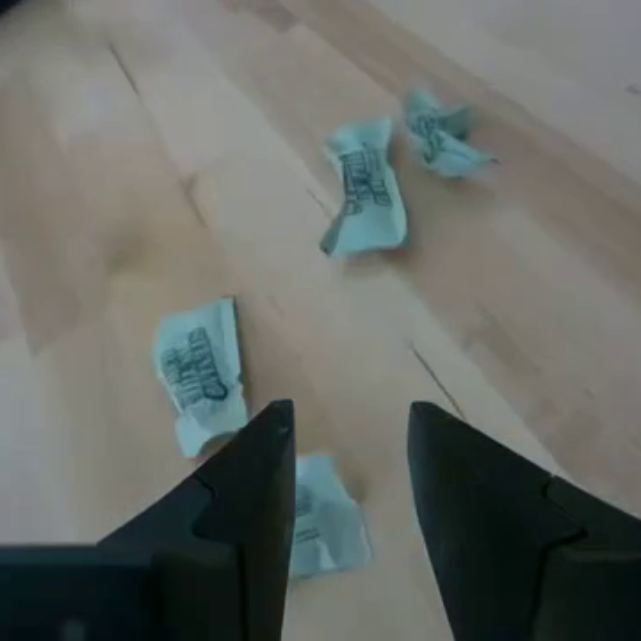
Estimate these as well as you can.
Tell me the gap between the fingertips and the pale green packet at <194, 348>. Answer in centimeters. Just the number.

9.8

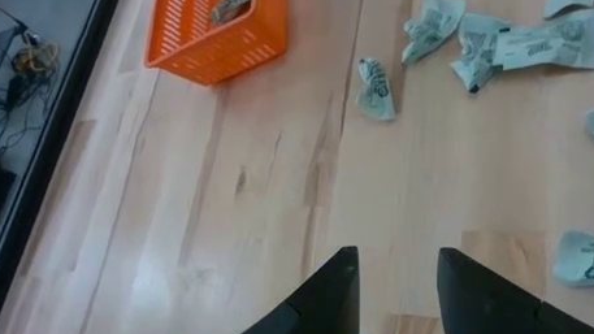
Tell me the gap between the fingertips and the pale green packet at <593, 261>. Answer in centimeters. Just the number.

12.6

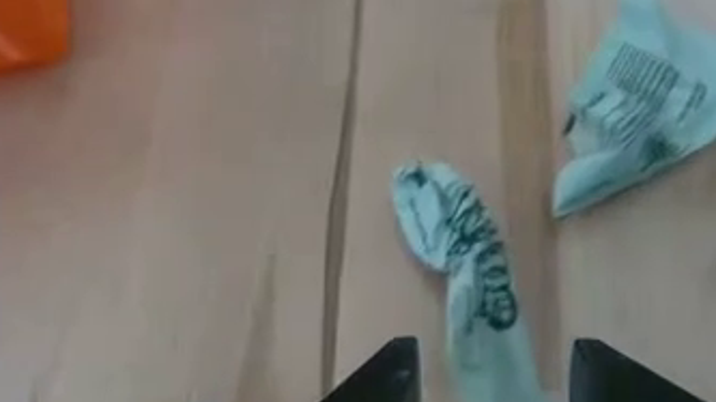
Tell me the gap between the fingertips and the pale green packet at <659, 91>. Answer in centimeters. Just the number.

7.5

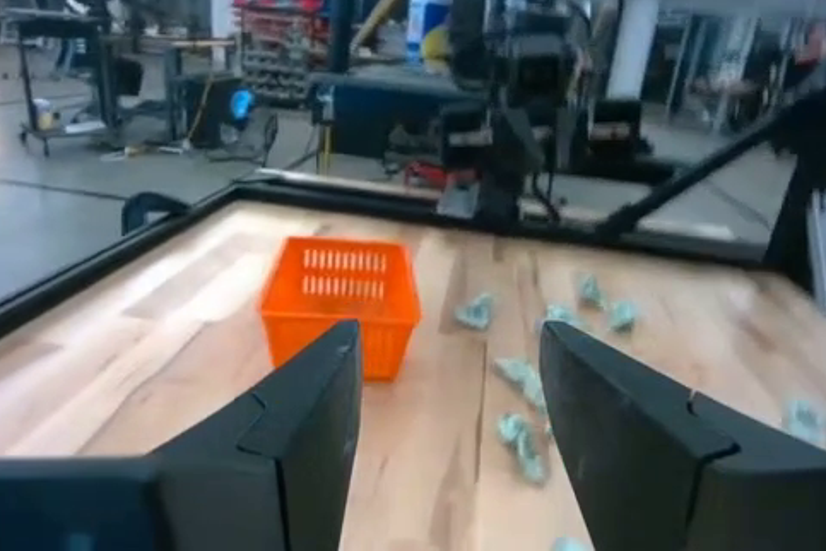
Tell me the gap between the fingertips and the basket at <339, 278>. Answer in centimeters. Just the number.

35.9

